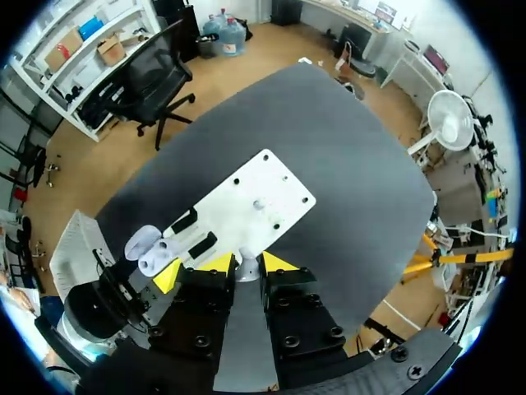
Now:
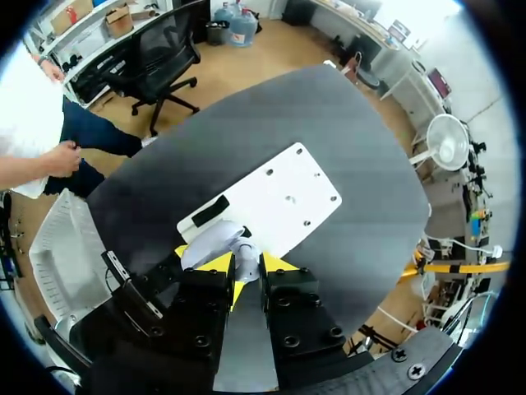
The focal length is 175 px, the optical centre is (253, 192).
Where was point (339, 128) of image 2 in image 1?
[312, 126]
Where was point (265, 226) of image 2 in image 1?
[234, 232]
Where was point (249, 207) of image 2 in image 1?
[219, 215]
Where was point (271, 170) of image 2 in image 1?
[237, 179]
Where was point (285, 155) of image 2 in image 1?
[252, 164]
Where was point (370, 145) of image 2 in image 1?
[350, 138]
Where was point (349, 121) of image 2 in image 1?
[325, 117]
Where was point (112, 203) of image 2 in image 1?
[115, 219]
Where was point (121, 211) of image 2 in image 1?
[122, 225]
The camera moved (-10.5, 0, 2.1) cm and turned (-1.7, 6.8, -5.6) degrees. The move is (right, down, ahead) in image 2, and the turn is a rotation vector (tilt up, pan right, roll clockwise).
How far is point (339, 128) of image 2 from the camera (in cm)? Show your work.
Match in image 1: (312, 126)
Lens distortion: too large to triangulate
Depth by eye ≈ 38.8 cm
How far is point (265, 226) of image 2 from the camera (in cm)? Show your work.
Match in image 1: (234, 232)
Lens distortion: small
Corrected for the turn = (234, 232) rotated by (1.7, -6.8, 5.6) degrees = (209, 224)
Parallax in x = 209 − 265 = -56 px
Pixels from centre = 209 − 253 = -44 px
Depth = (focal length × move right − pixels from centre × move ahead) ÷ parallax = (175 × (-10.5) − (-44) × 2.1) ÷ (-56) = (-1837.5 − (-92.4)) ÷ (-56) = -1745.1 ÷ (-56) = 31.2 cm
